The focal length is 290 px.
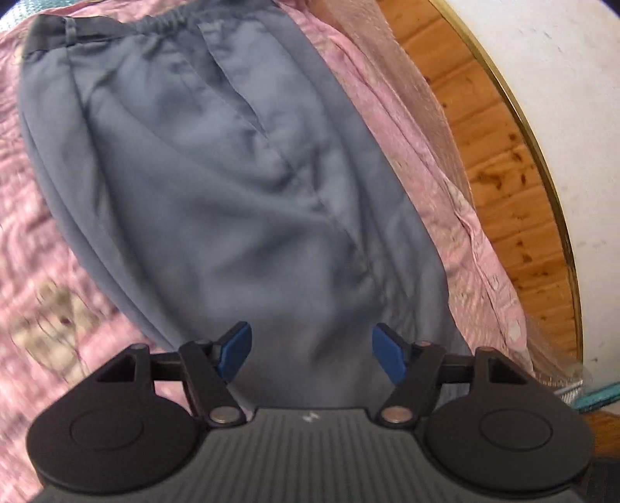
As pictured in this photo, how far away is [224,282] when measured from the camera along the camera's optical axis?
7.71 inches

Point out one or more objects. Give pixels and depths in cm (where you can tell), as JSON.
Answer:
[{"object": "elastic waistband", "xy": [154, 21]}, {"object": "wooden plank wall", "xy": [484, 128], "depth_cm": 42.4}, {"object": "white wall", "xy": [561, 115]}, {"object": "pink bear-print sheet", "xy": [39, 240]}]

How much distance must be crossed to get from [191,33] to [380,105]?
1.103 ft

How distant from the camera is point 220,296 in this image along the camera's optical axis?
0.631ft

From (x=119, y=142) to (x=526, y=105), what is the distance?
59.4 centimetres

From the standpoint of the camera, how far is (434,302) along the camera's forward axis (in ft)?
1.117

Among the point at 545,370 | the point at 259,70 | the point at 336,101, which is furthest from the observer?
the point at 545,370

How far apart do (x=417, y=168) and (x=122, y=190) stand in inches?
17.65

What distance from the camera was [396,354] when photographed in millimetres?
108

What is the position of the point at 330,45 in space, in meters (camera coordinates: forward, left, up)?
(0.408, -0.033, 0.385)

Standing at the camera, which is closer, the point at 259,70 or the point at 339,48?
the point at 259,70

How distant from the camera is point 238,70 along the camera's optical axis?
238 millimetres

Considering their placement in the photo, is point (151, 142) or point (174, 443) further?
point (151, 142)

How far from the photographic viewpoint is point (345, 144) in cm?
28.7

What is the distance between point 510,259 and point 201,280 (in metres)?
0.653

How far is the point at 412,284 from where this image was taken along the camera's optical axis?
0.325 meters

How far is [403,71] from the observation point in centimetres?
37.7

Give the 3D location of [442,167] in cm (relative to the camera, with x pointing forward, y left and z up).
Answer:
(48.7, -24.8, 17.7)
